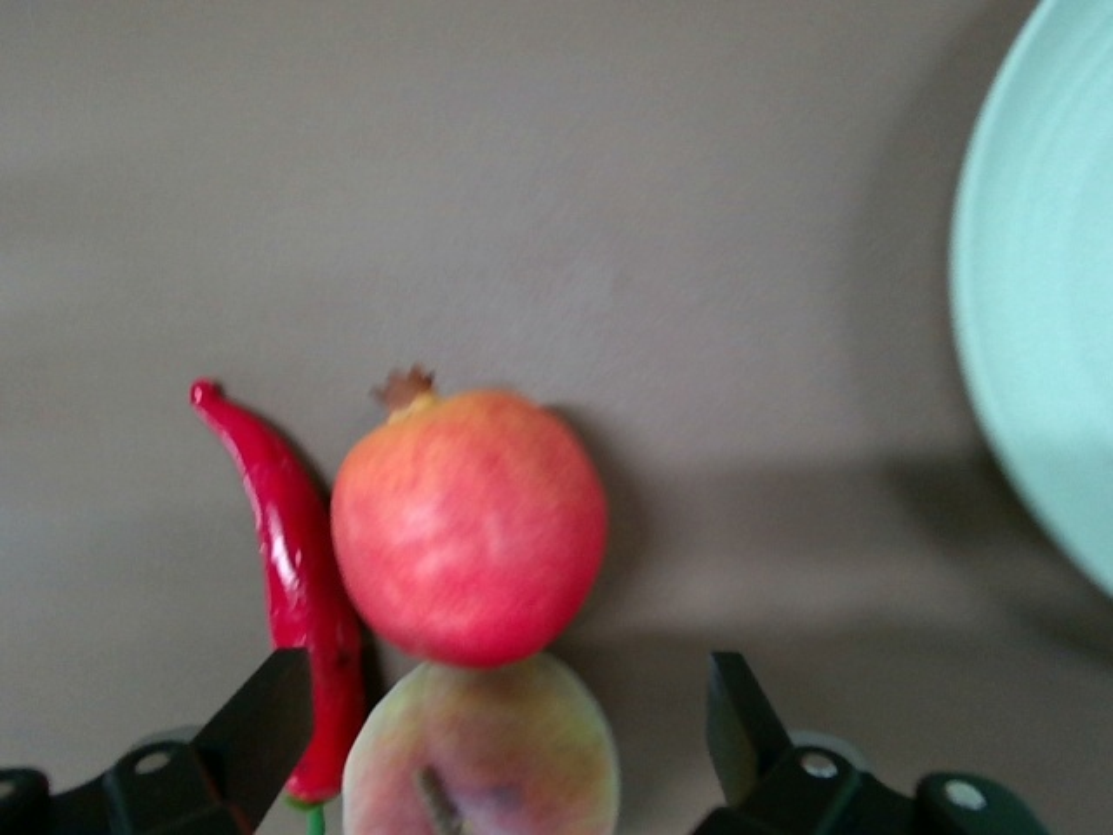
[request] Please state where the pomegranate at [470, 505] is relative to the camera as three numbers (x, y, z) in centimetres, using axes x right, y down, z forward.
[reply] (-2.3, 2.1, 17.0)
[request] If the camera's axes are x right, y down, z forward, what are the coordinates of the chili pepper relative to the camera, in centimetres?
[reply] (-9.0, 6.8, 24.0)
